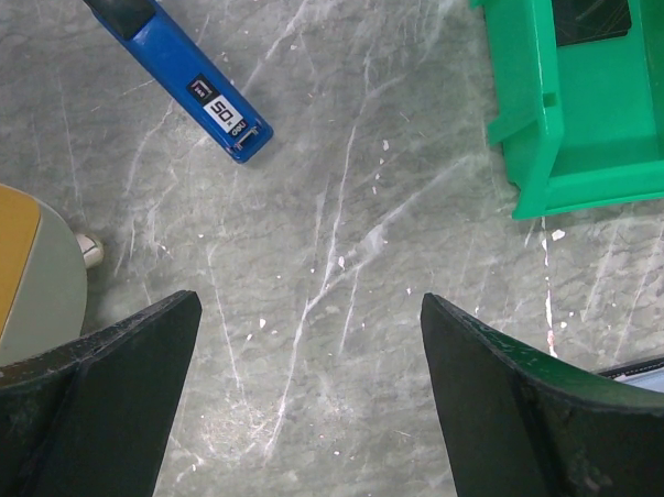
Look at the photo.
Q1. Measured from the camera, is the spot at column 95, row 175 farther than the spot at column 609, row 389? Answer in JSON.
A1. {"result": true}

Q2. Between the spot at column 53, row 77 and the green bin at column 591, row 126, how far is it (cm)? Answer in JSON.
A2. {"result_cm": 36.3}

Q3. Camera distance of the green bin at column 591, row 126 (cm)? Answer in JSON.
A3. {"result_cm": 28.4}

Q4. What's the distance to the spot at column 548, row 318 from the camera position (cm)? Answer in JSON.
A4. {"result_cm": 28.8}

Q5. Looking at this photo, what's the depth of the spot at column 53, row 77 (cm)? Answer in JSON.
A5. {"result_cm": 28.8}

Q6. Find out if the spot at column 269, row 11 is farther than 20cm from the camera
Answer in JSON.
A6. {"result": true}

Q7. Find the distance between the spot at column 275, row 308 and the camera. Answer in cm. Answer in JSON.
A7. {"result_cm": 29.0}

